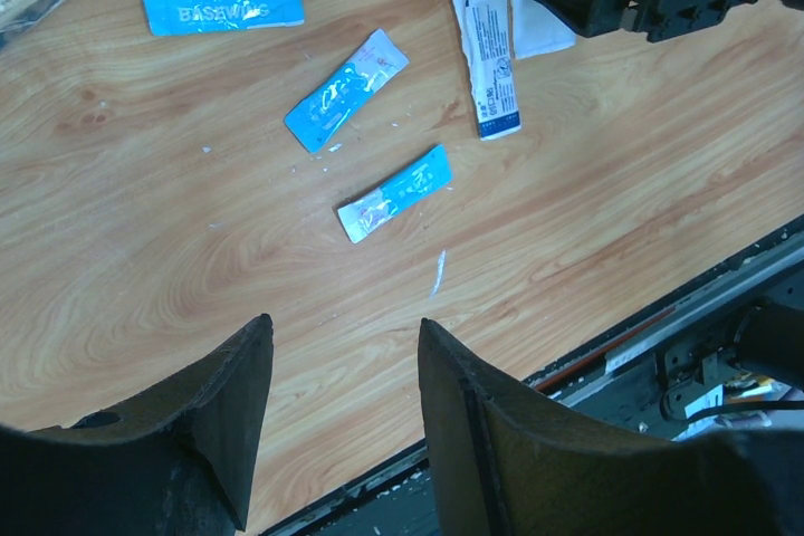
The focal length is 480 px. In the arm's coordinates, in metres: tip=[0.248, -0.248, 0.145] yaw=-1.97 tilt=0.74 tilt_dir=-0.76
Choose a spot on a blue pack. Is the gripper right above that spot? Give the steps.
Blue pack: pixel (314, 120)
Where the gripper would land: (269, 254)
Offset right in the picture ≈ 0.024 m
Offset up in the picture ≈ 0.074 m
Picture right, in the arm's axes = (cos(yaw), sin(yaw)) = (cos(-1.97), sin(-1.97)) = (-0.389, -0.921)
Picture up, in the arm's axes = (-sin(yaw), cos(yaw)) = (0.921, -0.389)
Move = offset right × picture right + offset up × picture up = 0.024 × (-0.389, -0.921) + 0.074 × (0.921, -0.389) = (0.059, -0.051) m
Goal = tip + move = (0.248, -0.248) + (0.059, -0.051) = (0.307, -0.299) m
Length of the move = √(0.059² + (-0.051)²) = 0.078 m
Lined up (within 0.02 m)? 0.078 ≥ 0.02, so no
